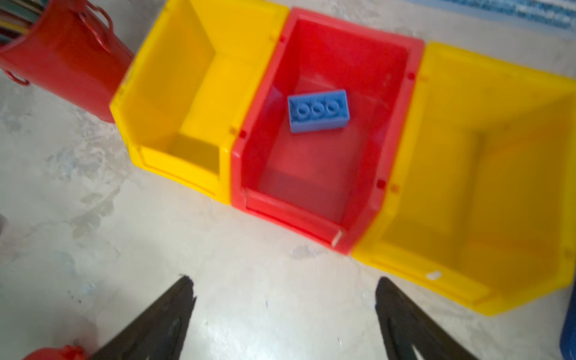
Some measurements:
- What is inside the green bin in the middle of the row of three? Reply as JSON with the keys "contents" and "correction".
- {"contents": "a blue toy brick", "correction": "the middle bin is red, not green"}
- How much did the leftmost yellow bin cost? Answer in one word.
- Unknown
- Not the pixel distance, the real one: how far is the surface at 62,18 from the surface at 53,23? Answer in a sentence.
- The actual distance between the surface at 62,18 and the surface at 53,23 is close to 8 millimetres.
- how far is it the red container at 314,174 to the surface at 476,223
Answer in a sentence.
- The 3D distance between the red container at 314,174 and the surface at 476,223 comes to 161 millimetres.
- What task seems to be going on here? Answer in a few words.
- Sorting toy bricks into bins
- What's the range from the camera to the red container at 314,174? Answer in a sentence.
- In this image, the depth of the red container at 314,174 is roughly 225 millimetres.
